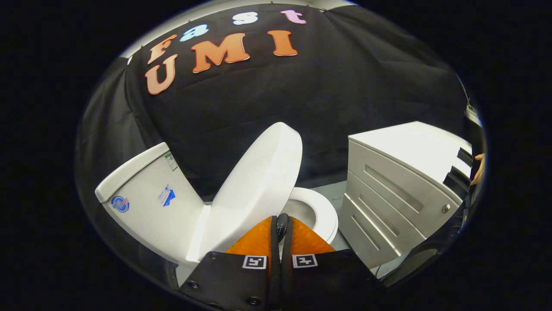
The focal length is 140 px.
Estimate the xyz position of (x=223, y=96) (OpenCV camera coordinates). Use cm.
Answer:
(-39.1, -49.1, 81.6)

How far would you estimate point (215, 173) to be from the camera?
109.3 cm

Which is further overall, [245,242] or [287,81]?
[287,81]

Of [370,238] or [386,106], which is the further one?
[386,106]

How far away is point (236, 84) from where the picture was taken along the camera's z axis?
0.790m

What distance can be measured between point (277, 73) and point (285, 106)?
0.288m

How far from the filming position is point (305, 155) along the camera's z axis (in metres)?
1.073

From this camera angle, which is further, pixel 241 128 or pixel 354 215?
pixel 241 128

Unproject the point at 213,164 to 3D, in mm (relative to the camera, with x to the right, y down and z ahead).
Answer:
(-550, 64, 1052)

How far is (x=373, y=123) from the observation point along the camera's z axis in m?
0.995

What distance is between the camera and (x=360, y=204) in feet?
1.405

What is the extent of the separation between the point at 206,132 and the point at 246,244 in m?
1.029

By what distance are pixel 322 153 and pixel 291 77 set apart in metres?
0.712

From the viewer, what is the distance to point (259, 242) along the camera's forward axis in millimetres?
89

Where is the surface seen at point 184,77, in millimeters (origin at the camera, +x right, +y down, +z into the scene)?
(-724, -701, 675)

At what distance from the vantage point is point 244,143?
39.02 inches

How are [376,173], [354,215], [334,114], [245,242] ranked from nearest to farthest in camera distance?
1. [245,242]
2. [376,173]
3. [354,215]
4. [334,114]

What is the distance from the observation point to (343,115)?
95.8 centimetres

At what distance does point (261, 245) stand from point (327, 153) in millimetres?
1082

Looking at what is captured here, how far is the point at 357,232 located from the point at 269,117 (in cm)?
92.7

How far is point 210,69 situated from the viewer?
696 millimetres

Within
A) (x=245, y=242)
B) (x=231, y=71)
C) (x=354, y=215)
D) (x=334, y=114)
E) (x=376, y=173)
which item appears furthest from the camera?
(x=334, y=114)

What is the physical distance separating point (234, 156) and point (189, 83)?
76.9 centimetres
